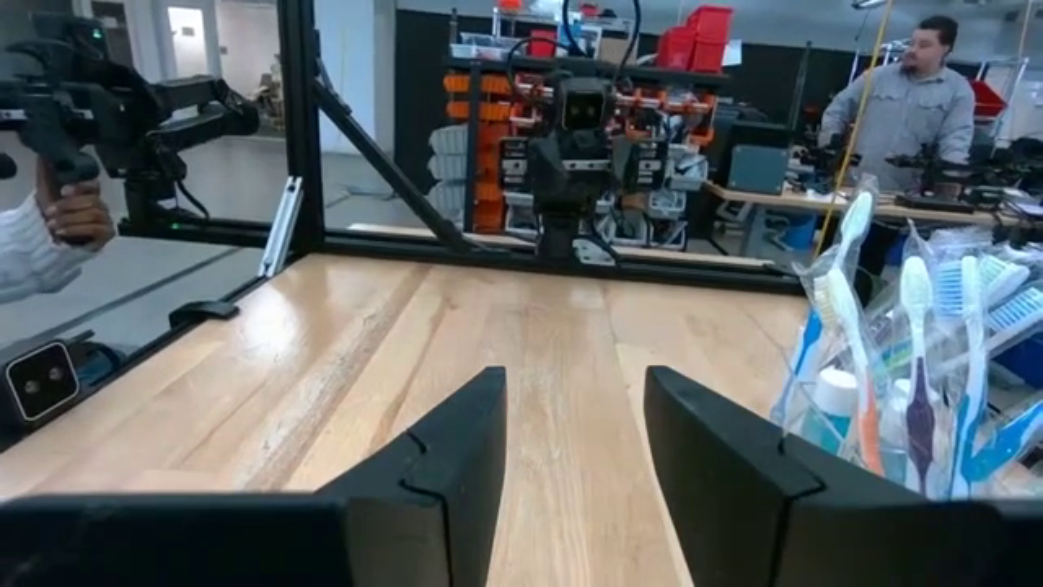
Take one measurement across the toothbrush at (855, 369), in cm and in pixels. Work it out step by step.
True span ≈ 9.5 cm
Edge pixels: (828, 273), (879, 451)
Apparent span = √((879 - 828)² + (451 - 273)²) = 185 px
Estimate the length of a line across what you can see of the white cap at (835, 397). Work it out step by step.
True span ≈ 2.7 cm
Edge pixels: (835, 369), (835, 414)
Apparent span = 414 - 369 = 45 px
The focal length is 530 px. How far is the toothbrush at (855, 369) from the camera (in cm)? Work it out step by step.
Depth = focal length · true span / apparent span = 530 · 9.5 / 185 = 27.2 cm
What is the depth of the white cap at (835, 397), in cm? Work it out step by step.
Depth = focal length · true span / apparent span = 530 · 2.7 / 45 = 31.8 cm
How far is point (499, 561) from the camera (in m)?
0.286
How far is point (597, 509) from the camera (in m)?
0.329
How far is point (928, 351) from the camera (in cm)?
26.1
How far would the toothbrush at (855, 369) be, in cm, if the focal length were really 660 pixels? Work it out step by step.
Depth = focal length · true span / apparent span = 660 · 9.5 / 185 = 33.9 cm
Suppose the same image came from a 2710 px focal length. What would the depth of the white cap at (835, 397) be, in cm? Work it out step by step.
Depth = focal length · true span / apparent span = 2710 · 2.7 / 45 = 162.6 cm
